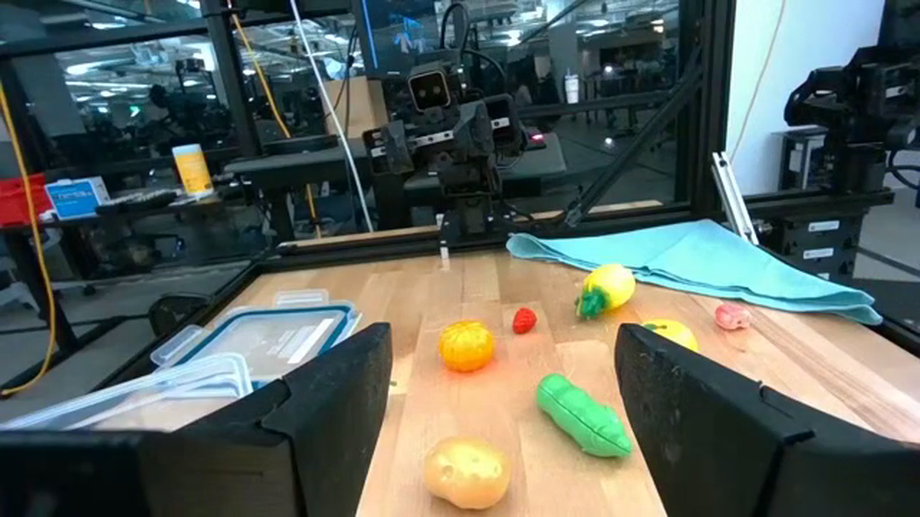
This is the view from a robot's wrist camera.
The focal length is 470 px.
How far back from the lens is the potato @ (467, 467)? Give it in cm. Number only.
27.9
Work out how far left or right the potato @ (467, 467) is from the claw. Give it in cm.
0.8 left
To have my jaws aim straight at the potato @ (467, 467), which way in my camera view: up or down?
down
